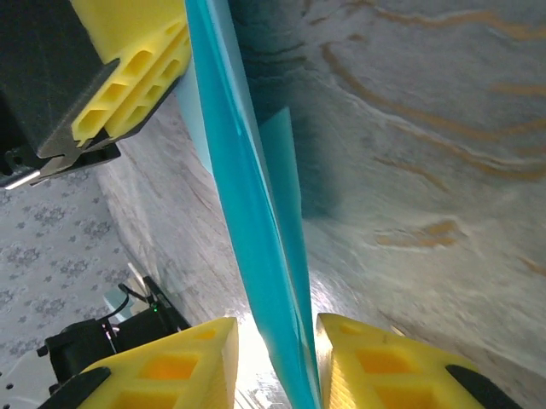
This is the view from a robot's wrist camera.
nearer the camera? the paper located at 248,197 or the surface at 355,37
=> the surface at 355,37
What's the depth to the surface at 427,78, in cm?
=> 6.2 cm
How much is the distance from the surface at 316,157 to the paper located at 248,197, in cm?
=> 2.3 cm
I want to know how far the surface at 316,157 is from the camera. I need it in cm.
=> 9.6 cm
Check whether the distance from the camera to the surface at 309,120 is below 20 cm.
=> yes
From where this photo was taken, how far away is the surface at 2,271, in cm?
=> 58.3 cm
